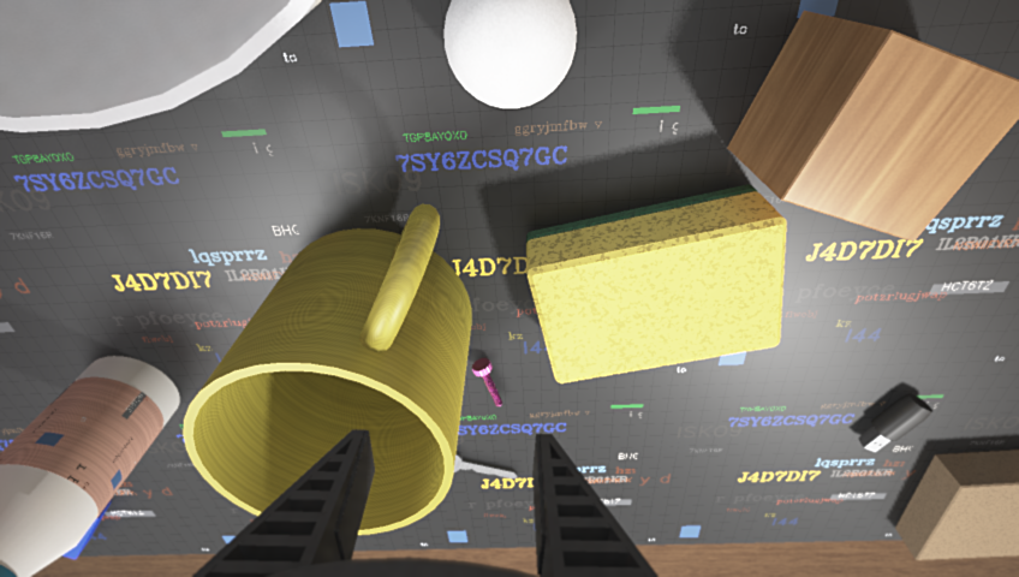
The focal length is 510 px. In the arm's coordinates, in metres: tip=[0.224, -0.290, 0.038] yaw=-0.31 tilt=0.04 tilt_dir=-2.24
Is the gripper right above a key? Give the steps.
Key: at (482, 467)
Where the gripper would land: (480, 235)
Error right in the image ≈ 0.002 m
Error up in the image ≈ -0.151 m
Image right, in the arm's axes = (cos(yaw), sin(yaw)) = (cos(-0.31), sin(-0.31)) = (0.952, -0.305)
Image up, in the arm's axes = (-sin(yaw), cos(yaw)) = (0.305, 0.952)
Move = error right · image right + error up · image up = 0.002 · (0.952, -0.305) + (-0.151) · (0.305, 0.952) = (-0.044, -0.144) m
Goal = tip + move = (0.224, -0.290) + (-0.044, -0.144) = (0.180, -0.434) m
Distance to move = √((-0.044)² + (-0.144)²) = 0.151 m
Lined up (within 0.02 m)? 0.151 ≥ 0.02, so no
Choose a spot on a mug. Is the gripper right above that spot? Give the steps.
Mug: at (328, 337)
Where the gripper would land: (480, 235)
Error right in the image ≈ -0.042 m
Error up in the image ≈ 0.000 m
Image right, in the arm's axes = (cos(yaw), sin(yaw)) = (cos(-0.31), sin(-0.31)) = (0.952, -0.305)
Image up, in the arm's axes = (-sin(yaw), cos(yaw)) = (0.305, 0.952)
Move = error right · image right + error up · image up = -0.042 · (0.952, -0.305) + 0.000 · (0.305, 0.952) = (-0.040, 0.013) m
Goal = tip + move = (0.224, -0.290) + (-0.040, 0.013) = (0.184, -0.277) m
Distance to move = √((-0.040)² + 0.013²) = 0.042 m
Lined up (within 0.02 m)? 0.042 ≥ 0.02, so no
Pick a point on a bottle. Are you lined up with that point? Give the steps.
Bottle: at (77, 459)
Where the gripper would land: (480, 235)
Error right in the image ≈ -0.164 m
Error up in the image ≈ -0.083 m
Image right, in the arm's axes = (cos(yaw), sin(yaw)) = (cos(-0.31), sin(-0.31)) = (0.952, -0.305)
Image up, in the arm's axes = (-sin(yaw), cos(yaw)) = (0.305, 0.952)
Move = error right · image right + error up · image up = -0.164 · (0.952, -0.305) + (-0.083) · (0.305, 0.952) = (-0.181, -0.029) m
Goal = tip + move = (0.224, -0.290) + (-0.181, -0.029) = (0.043, -0.319) m
Distance to move = √((-0.181)² + (-0.029)²) = 0.183 m
Lined up (within 0.02 m)? 0.183 ≥ 0.02, so no
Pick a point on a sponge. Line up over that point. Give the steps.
Sponge: at (660, 284)
Where the gripper would land: (480, 235)
Error right in the image ≈ 0.069 m
Error up in the image ≈ -0.001 m
Image right, in the arm's axes = (cos(yaw), sin(yaw)) = (cos(-0.31), sin(-0.31)) = (0.952, -0.305)
Image up, in the arm's axes = (-sin(yaw), cos(yaw)) = (0.305, 0.952)
Move = error right · image right + error up · image up = 0.069 · (0.952, -0.305) + (-0.001) · (0.305, 0.952) = (0.065, -0.022) m
Goal = tip + move = (0.224, -0.290) + (0.065, -0.022) = (0.289, -0.312) m
Distance to move = √(0.065² + (-0.022)²) = 0.069 m
Already lined up (within 0.02 m)? 0.069 ≥ 0.02, so no
